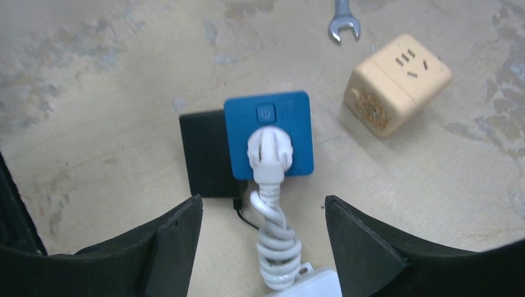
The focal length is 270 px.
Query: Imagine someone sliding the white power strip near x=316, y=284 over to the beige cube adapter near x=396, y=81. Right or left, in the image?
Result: right
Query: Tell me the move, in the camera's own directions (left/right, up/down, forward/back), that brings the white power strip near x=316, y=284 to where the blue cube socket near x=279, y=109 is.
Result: left by 1.1 inches, up by 5.1 inches, back by 0.9 inches
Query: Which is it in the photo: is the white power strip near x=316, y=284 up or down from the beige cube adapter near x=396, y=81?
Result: down
